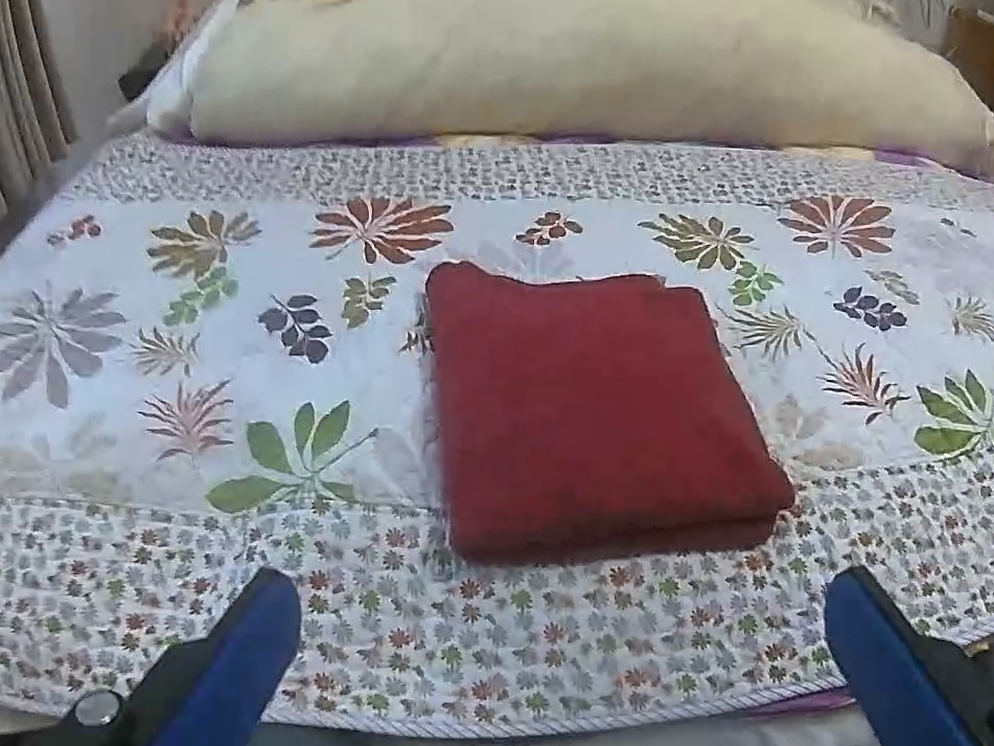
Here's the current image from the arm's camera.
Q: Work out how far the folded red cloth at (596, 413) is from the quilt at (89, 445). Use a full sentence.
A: The vector from the folded red cloth to the quilt has a length of 39.4 centimeters.
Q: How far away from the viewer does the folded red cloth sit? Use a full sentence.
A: In camera coordinates, the folded red cloth has a depth of 44.0 centimeters.
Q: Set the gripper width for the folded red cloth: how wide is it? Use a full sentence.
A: The breadth of the folded red cloth is about 23.1 centimeters.
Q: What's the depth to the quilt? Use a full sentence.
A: From the viewpoint of this photo, the quilt is 39.8 centimeters away.
